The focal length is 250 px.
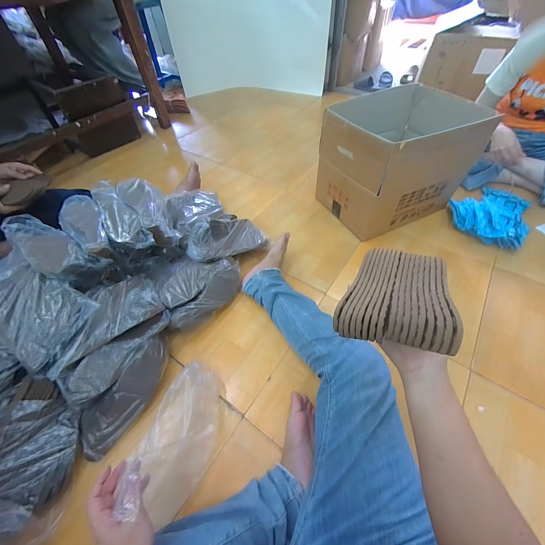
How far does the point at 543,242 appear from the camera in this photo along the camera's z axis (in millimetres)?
883

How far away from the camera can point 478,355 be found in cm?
65.0

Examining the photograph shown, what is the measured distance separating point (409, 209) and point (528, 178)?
588 millimetres

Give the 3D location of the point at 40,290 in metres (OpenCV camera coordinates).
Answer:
(-0.516, 0.039, 0.565)

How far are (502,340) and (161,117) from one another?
1.862 metres

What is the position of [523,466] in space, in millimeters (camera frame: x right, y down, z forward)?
(510, 395, 516)

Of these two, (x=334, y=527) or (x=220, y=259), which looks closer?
(x=334, y=527)

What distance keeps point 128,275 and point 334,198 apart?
0.742 meters

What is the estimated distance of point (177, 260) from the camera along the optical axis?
82.6 centimetres

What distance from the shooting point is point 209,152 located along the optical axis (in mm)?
1370

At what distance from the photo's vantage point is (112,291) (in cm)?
61.3

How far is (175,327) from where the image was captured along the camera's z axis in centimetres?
64.1

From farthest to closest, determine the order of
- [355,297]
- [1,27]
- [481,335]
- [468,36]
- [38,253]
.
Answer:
[1,27]
[468,36]
[481,335]
[38,253]
[355,297]

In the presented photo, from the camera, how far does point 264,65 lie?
185.8 centimetres

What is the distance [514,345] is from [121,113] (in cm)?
189.0

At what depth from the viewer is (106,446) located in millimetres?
545

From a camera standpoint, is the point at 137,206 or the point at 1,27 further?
the point at 1,27

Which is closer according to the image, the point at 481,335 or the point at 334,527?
the point at 334,527

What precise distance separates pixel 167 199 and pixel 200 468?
804mm

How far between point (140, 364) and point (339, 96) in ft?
6.802

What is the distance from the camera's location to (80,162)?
1.276 m

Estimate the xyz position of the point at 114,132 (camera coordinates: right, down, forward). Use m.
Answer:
(-0.841, -0.746, 1.355)

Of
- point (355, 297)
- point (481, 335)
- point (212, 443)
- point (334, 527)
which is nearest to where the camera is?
point (355, 297)
